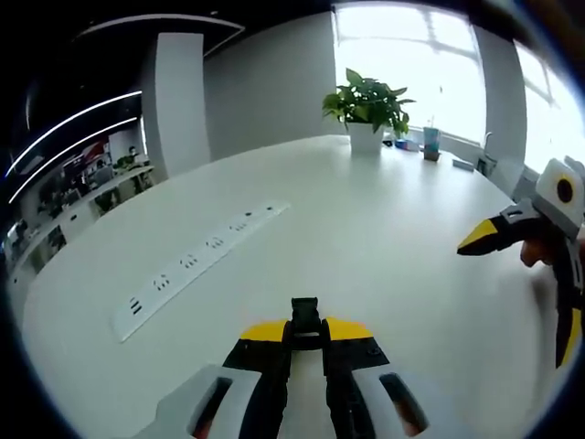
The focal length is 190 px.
Q: which is deeper the white tabletop at column 384, row 238 or the point at column 450, row 289
A: The white tabletop at column 384, row 238
Q: Which sits in front relative to the camera, the point at column 182, row 91 or the point at column 275, row 139?
A: The point at column 182, row 91
Q: I want to know how far the point at column 148, row 133 is from the camera. Give it in centimeters.
A: 173.4 centimetres
